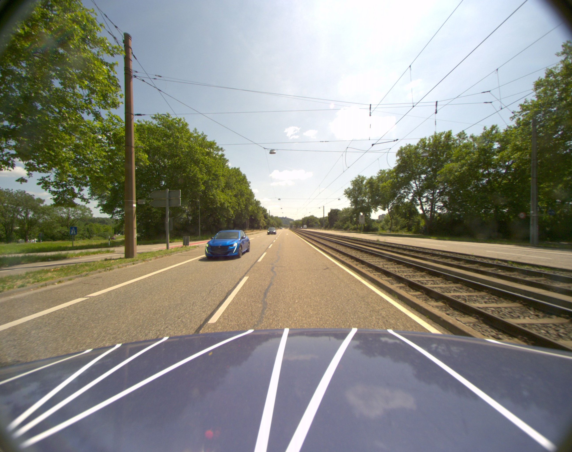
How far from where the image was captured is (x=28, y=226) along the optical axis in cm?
6883

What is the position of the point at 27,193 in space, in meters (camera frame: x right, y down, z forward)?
(-78.19, -10.44, 60.44)

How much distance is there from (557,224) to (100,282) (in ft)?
129

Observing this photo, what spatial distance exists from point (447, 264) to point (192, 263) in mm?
12005

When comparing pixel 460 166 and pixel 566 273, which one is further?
pixel 460 166

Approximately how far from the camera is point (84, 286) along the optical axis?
6.34 m

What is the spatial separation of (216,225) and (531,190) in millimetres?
49022

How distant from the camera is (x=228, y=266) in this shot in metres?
8.92

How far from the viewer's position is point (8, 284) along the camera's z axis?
5.94 metres

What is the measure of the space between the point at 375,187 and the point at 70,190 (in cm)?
5380

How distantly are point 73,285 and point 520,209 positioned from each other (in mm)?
39359

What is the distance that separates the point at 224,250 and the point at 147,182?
78.9ft

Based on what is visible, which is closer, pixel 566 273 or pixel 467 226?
pixel 566 273

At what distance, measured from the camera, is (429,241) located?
23674 millimetres

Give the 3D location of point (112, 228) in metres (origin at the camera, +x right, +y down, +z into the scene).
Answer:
(-24.14, 0.09, 27.75)

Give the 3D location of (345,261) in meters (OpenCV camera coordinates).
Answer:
(2.89, 1.66, 9.91)

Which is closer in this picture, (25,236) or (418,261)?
(418,261)

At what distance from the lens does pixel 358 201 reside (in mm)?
59198

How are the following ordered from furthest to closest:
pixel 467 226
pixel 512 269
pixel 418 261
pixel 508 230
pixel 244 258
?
pixel 467 226, pixel 508 230, pixel 244 258, pixel 418 261, pixel 512 269

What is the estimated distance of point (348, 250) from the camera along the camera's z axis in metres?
14.6

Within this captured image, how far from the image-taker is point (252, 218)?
73085 mm

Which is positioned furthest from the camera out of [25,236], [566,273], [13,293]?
[25,236]

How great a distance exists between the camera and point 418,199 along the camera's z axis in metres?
39.7
